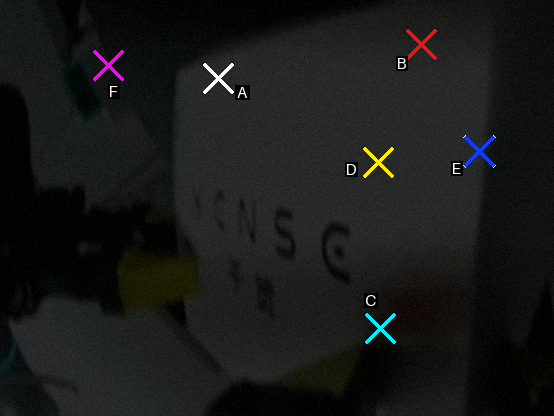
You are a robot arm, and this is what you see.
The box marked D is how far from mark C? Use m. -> 0.042 m.
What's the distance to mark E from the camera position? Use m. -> 0.078 m.
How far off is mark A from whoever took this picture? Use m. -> 0.186 m.
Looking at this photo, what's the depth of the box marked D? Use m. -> 0.104 m.
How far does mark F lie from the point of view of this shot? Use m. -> 2.633 m.
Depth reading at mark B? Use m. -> 0.086 m.
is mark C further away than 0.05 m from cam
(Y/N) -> Y.
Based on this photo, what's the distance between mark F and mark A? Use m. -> 2.791 m.
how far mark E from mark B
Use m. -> 0.027 m.
